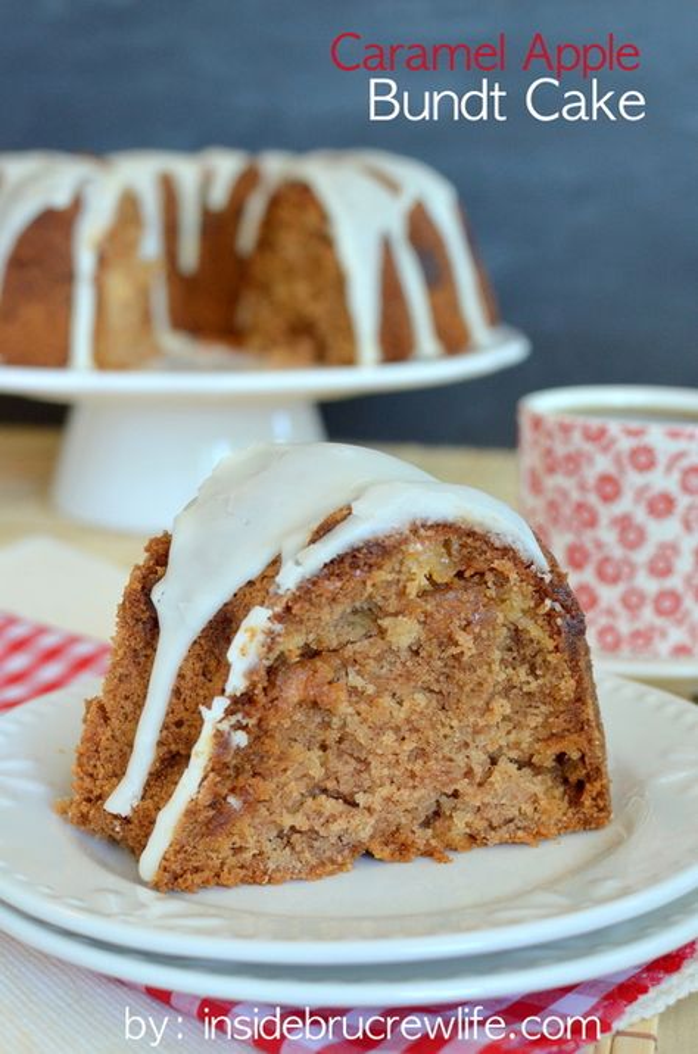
the bundt cake at 339,677 grasp width (centimeters) ... 9.8
